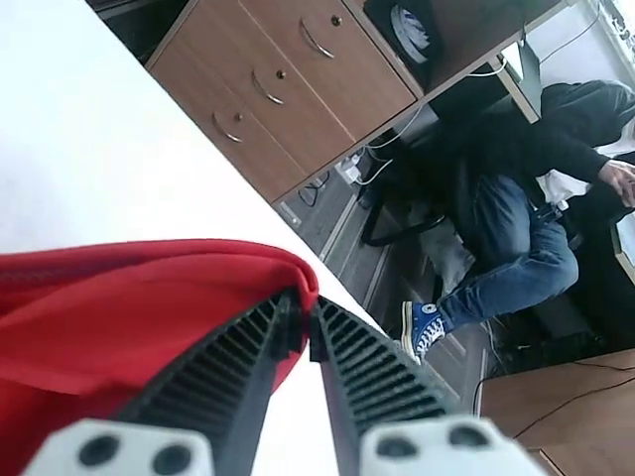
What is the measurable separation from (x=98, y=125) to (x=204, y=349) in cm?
24.2

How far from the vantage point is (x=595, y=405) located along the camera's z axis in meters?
1.47

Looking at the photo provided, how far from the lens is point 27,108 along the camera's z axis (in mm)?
260

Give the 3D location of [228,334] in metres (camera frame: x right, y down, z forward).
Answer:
(-0.024, 0.024, 0.110)

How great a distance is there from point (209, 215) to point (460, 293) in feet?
3.65

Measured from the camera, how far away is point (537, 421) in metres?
1.54

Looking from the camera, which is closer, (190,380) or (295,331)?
(190,380)

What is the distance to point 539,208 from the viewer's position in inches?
58.26

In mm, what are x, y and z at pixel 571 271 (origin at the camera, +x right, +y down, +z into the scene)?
(686, 92, 1255)

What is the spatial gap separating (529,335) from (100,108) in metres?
2.26

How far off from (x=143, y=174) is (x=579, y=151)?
1448 millimetres

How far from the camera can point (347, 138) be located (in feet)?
3.79

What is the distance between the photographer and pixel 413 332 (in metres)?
1.26

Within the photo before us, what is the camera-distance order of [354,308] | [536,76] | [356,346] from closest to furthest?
[356,346], [354,308], [536,76]

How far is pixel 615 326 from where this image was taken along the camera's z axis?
1753 mm

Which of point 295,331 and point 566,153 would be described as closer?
point 295,331

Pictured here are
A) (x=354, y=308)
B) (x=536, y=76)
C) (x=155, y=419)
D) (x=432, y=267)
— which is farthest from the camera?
(x=432, y=267)

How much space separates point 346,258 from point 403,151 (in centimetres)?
63.3

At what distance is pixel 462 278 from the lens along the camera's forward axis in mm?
2058

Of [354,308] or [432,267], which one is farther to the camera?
[432,267]

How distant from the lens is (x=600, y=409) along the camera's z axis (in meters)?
1.45

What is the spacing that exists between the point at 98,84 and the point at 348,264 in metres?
1.31

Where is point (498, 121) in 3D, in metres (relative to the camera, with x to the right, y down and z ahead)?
(0.629, -0.428, 1.640)
